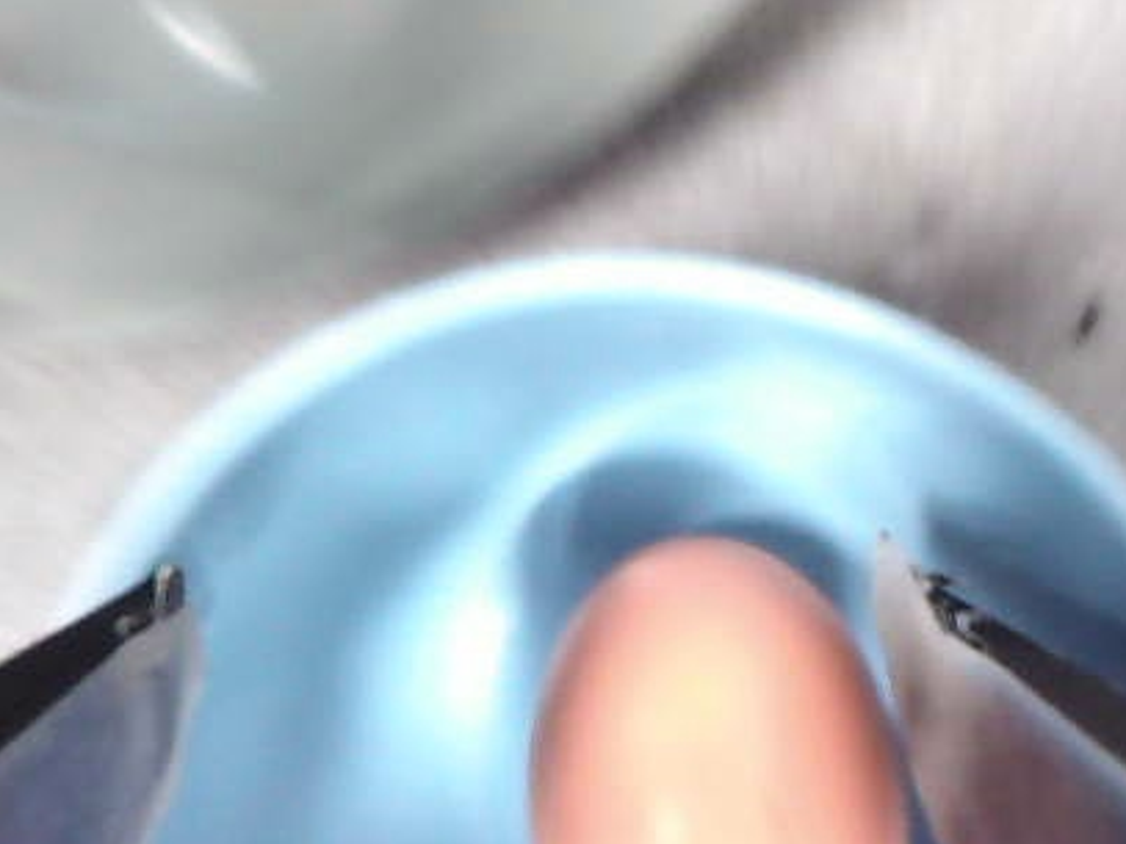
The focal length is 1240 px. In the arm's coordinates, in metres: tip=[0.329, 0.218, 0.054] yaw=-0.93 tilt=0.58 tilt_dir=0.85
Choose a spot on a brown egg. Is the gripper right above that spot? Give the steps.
Brown egg: pixel (726, 765)
Going straight down, the gripper lands at: (566, 603)
Error right in the picture ≈ 0.019 m
Error up in the picture ≈ -0.017 m
Picture right, in the arm's axes = (cos(yaw), sin(yaw)) = (cos(-0.93), sin(-0.93)) = (0.598, -0.802)
Picture up, in the arm's axes = (-sin(yaw), cos(yaw)) = (0.802, 0.598)
Move = error right * picture right + error up * picture up = 0.019 * (0.598, -0.802) + (-0.017) * (0.802, 0.598) = (-0.002, -0.025) m
New position = tip + move = (0.329, 0.218) + (-0.002, -0.025) = (0.327, 0.193) m
Distance to move = sqrt((-0.002)^2 + (-0.025)^2) = 0.025 m
Lined up (within 0.02 m)? 0.025 >= 0.02, so no
